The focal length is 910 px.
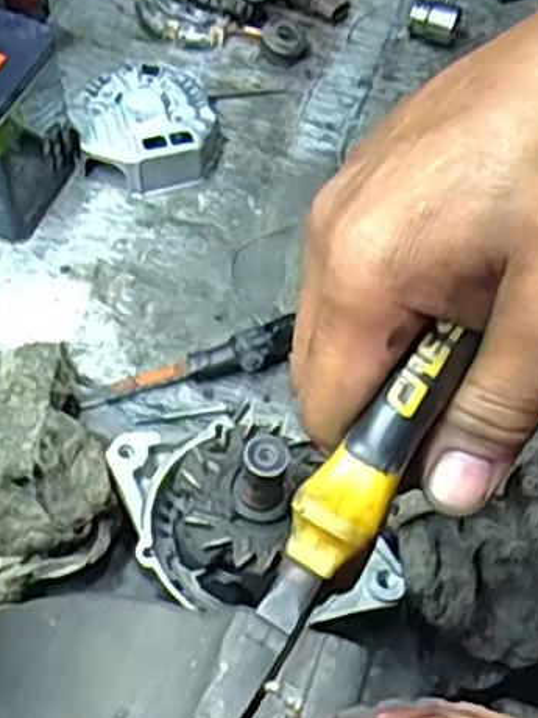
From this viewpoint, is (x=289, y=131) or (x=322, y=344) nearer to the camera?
(x=322, y=344)

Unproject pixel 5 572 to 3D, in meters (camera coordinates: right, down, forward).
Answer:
(-0.153, 0.123, 0.523)

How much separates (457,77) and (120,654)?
199 mm

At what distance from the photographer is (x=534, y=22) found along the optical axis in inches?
8.52

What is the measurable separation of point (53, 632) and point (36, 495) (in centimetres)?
22.2

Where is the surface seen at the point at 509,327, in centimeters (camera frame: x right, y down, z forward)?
(5.4, -0.7, 20.6)

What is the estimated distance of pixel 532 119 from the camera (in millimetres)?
197

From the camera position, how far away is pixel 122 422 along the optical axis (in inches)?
23.46

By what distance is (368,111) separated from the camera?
74.9 cm

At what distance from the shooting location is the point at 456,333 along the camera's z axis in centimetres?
21.9

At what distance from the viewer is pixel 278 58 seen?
30.17 inches

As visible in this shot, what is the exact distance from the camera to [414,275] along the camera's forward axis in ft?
0.663

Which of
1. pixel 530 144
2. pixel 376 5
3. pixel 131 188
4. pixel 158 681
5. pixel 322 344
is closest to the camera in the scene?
pixel 530 144

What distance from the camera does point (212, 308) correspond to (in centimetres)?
64.1

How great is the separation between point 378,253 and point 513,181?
0.032 metres

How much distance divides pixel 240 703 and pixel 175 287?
464 mm

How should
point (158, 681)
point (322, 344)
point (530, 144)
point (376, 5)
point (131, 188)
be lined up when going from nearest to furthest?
point (530, 144) < point (322, 344) < point (158, 681) < point (131, 188) < point (376, 5)

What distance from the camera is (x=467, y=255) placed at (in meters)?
0.199

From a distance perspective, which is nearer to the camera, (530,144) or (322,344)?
(530,144)

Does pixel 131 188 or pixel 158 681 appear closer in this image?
pixel 158 681

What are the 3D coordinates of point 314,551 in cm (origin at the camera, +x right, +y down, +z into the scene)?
(1.0, 4.5, 21.3)

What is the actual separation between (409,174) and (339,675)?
15.5 centimetres
